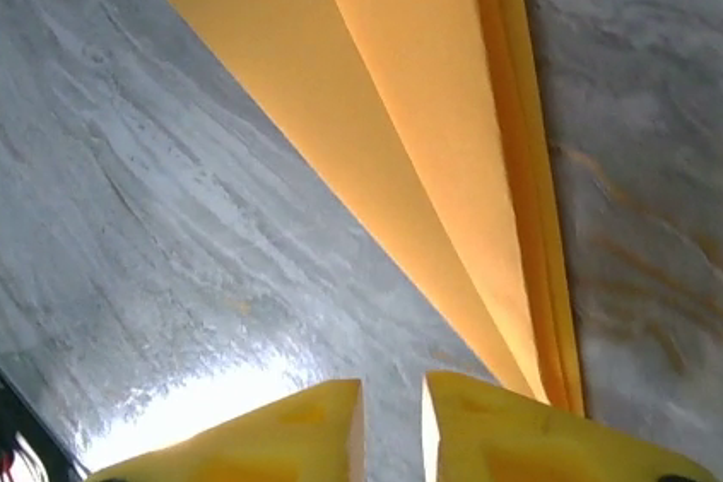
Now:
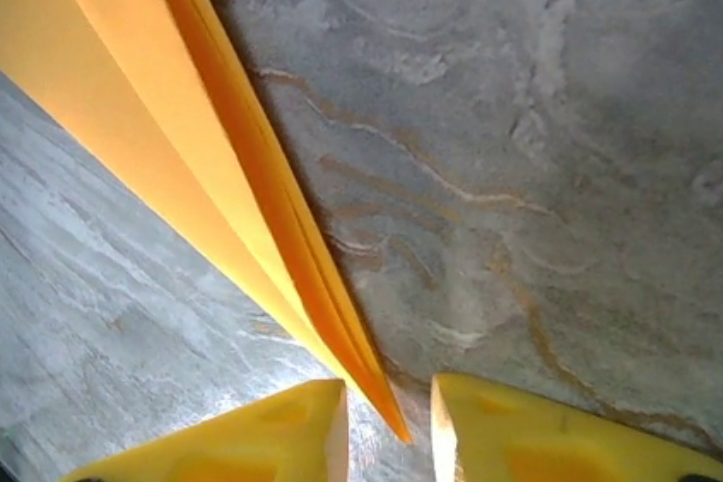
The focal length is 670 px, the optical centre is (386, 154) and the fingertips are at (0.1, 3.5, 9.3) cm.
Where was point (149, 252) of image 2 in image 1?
[317, 256]
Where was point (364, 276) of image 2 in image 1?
[599, 344]
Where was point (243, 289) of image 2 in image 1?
[443, 319]
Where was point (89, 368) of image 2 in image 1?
[183, 335]
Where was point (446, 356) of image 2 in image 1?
[673, 434]
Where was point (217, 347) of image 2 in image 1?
[372, 358]
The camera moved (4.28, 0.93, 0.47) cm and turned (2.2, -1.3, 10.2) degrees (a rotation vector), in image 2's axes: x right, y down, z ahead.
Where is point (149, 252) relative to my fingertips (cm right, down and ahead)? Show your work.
In image 1: (317, 256)
Lens distortion: small
Corrected for the turn = (317, 256) rotated by (-2.2, 1.3, -10.2) degrees = (353, 291)
Shift in x = 353 - 149 = 204 px
Pixels from centre = 353 - 386 = -33 px
Depth = (focal length × move right - pixels from centre × move ahead) / shift = (670 × 4.28 - (-33) × 0.47) / 204 = (2867.6 - (-15.51)) / 204 = 2883.11 / 204 = 14.1 cm
Right of the camera = (x - centre x) × depth / focal length = (149 - 386) × 14.1 / 670 = -5.0 cm
Down from the camera = (y - centre y) × depth / focal length = (252 - 154) × 14.1 / 670 = 2.1 cm
Offset = (right, down, depth) - fingertips = (-5.0, 2.1, 14.1) - (0.1, 3.5, 9.3) = (-5.1, -1.4, 4.8) cm
Between the fingers? no
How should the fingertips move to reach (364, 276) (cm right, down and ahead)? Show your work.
In image 1: (599, 344)
Lens distortion: small
Corrected for the turn = (599, 344) rotated by (-2.2, 1.3, -10.2) degrees = (651, 331)
Shift in x = 651 - 364 = 287 px
Pixels from centre = 651 - 386 = 265 px
Depth = (focal length × move right - pixels from centre × move ahead) / shift = (670 × 4.28 - 265 × 0.47) / 287 = (2867.6 - 124.55) / 287 = 2743.05 / 287 = 9.6 cm
Right of the camera = (x - centre x) × depth / focal length = (364 - 386) × 9.6 / 670 = -0.3 cm
Down from the camera = (y - centre y) × depth / focal length = (276 - 154) × 9.6 / 670 = 1.7 cm
Offset = (right, down, depth) - fingertips = (-0.3, 1.7, 9.6) - (0.1, 3.5, 9.3) = (-0.4, -1.8, 0.3) cm
Between the fingers? maybe
